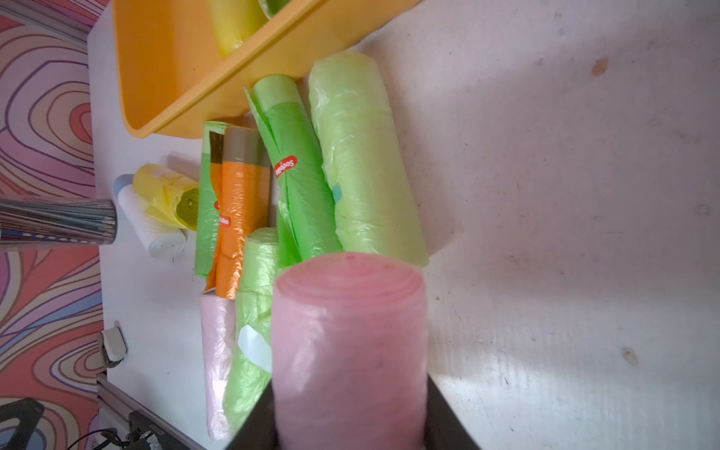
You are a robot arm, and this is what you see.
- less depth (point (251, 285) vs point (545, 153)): Point (545, 153)
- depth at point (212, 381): 25 cm
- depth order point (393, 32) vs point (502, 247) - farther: Point (393, 32)
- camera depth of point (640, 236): 12 cm
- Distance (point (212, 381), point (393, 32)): 33 cm
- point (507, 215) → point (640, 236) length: 6 cm
